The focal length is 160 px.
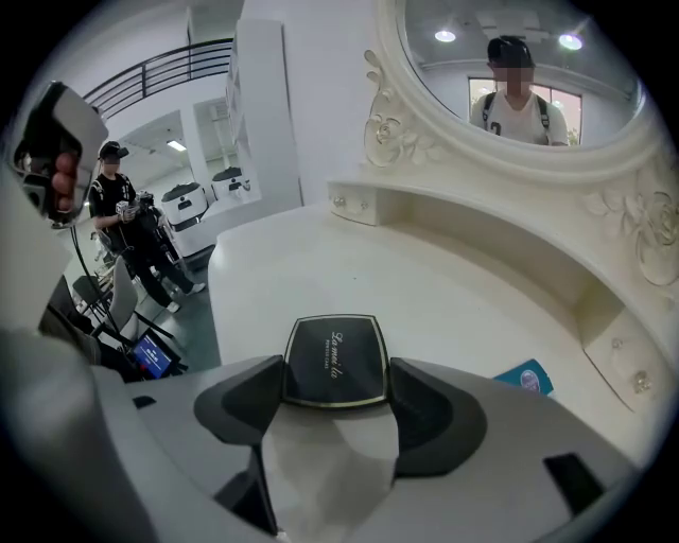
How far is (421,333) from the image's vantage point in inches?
4.95

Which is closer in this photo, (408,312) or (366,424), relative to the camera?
(366,424)

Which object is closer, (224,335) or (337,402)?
(337,402)

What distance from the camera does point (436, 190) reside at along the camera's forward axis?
180 millimetres

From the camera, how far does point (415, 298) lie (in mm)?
158

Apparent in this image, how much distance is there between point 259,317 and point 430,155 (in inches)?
15.27

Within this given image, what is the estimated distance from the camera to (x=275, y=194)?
858 mm

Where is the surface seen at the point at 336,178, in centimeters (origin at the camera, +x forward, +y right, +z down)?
(32.1, -0.1, -21.7)

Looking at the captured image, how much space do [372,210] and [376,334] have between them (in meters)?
0.254

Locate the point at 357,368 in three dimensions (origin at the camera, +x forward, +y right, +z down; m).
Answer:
(0.099, 0.013, 0.061)

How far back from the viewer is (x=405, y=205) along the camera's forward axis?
0.311 metres

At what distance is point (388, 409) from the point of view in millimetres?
84

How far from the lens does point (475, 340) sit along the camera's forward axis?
0.362 ft

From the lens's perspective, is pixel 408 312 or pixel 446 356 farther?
pixel 408 312

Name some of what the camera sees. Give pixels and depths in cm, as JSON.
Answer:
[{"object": "compact", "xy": [333, 356], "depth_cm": 10.4}]

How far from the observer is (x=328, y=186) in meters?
0.360

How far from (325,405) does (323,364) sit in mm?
27

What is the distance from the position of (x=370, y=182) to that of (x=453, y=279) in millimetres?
201
